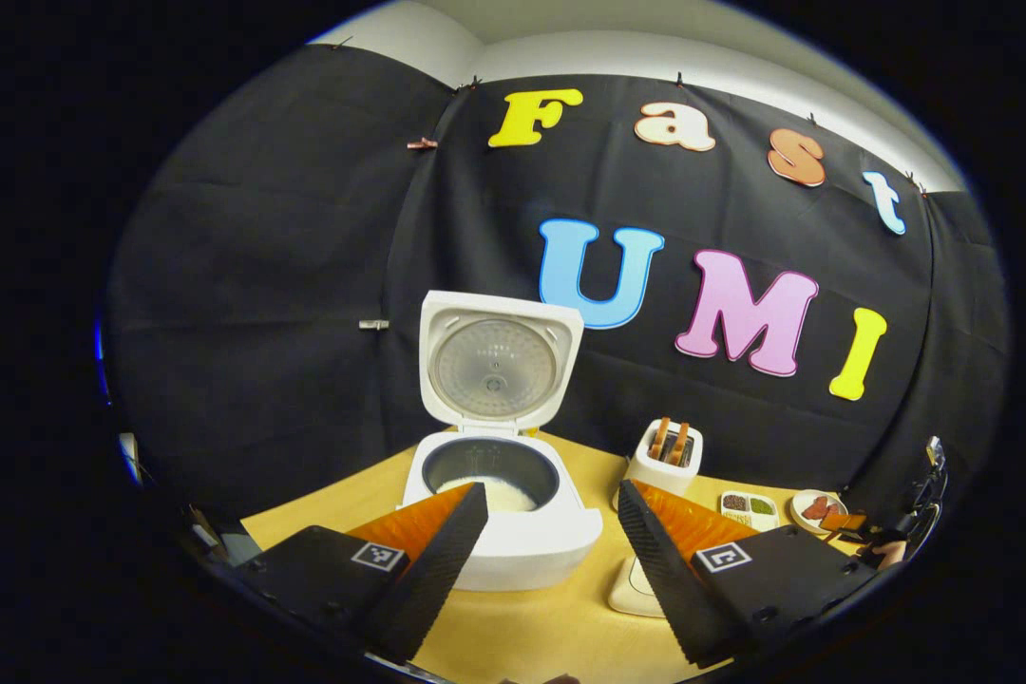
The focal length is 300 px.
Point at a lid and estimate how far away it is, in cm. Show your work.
Pixel: (498, 340)
Opposite edges: (420, 356), (571, 371)
Size in the image = √((571 - 420)² + (371 - 356)²) = 152 px
Actual size ≈ 22.7 cm
Distance = focal length · actual size / size in the image = 300 · 22.7 / 152 = 44.8 cm
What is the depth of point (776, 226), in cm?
54.6
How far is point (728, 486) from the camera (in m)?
0.57
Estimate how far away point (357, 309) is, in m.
0.79
